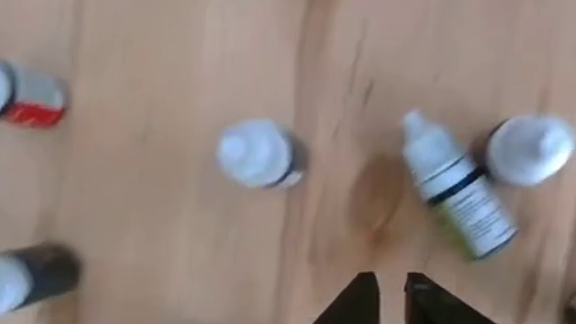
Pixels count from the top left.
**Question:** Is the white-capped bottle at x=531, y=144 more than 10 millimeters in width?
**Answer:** yes

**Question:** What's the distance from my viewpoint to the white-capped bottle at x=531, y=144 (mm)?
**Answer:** 107

